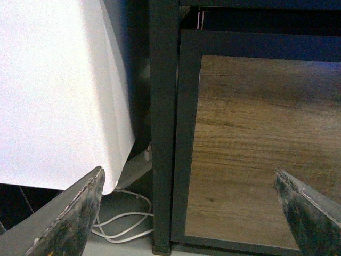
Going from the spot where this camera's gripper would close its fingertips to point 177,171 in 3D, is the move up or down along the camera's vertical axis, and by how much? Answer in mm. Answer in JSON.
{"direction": "down", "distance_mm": 59}

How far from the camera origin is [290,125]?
0.343 meters

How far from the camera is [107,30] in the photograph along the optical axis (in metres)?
0.266

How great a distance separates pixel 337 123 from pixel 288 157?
9.1cm

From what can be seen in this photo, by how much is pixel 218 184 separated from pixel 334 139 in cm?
21.7

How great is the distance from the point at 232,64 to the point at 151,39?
118 millimetres

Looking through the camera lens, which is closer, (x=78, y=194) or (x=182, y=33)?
(x=78, y=194)

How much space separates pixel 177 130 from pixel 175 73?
0.097 m

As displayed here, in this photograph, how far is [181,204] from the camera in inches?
18.69

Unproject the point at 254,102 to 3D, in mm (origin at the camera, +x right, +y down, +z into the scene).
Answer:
(131, -42, 329)

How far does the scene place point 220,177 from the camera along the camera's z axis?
16.53 inches

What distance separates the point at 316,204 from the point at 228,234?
51.8 cm

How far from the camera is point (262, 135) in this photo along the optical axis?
1.174 ft

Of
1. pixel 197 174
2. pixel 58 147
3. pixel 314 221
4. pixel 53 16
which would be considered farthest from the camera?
pixel 197 174

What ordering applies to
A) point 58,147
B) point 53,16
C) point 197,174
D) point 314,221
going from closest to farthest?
point 314,221 < point 53,16 < point 58,147 < point 197,174

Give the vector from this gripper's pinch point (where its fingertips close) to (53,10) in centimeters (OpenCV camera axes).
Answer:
(-11.9, -13.5, 9.8)

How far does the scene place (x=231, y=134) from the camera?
363 millimetres

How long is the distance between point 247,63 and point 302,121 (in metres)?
0.137

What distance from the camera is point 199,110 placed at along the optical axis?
342 millimetres

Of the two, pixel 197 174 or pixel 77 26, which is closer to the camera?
pixel 77 26

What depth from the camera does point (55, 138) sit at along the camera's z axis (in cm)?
27.5

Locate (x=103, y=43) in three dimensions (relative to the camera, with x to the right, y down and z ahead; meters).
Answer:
(-0.081, -0.104, 0.255)

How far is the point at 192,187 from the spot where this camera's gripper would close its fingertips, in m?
0.358

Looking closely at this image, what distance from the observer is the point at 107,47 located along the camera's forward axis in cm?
27.0

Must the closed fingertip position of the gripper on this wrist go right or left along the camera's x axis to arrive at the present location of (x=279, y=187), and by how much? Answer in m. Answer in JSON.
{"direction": "right", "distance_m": 0.042}

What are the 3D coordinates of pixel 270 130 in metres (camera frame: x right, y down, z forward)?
(0.168, 0.001, 0.351)

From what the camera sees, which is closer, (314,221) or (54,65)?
(314,221)
